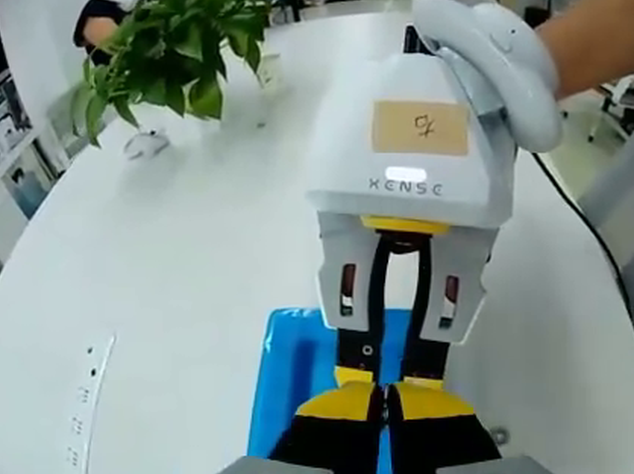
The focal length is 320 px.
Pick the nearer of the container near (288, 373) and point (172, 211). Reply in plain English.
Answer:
Comparing how far the container near (288, 373) and point (172, 211) are from the camera, the nearer is the container near (288, 373).
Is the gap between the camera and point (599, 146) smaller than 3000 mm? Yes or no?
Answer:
yes
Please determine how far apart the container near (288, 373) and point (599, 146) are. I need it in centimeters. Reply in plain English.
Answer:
The segment joining the container near (288, 373) and point (599, 146) has a length of 228.3 cm.
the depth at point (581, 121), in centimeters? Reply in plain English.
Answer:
Looking through the camera, point (581, 121) is about 162.1 cm away.
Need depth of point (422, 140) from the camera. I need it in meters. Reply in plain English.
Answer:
The range from the camera to point (422, 140) is 0.078 m.
